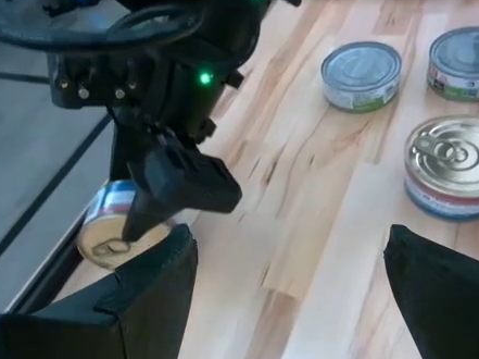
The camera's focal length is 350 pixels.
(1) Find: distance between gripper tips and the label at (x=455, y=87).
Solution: Close to 33.3 cm.
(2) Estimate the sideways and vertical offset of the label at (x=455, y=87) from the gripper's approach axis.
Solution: Go 19.1 cm to the right and 2.6 cm up.
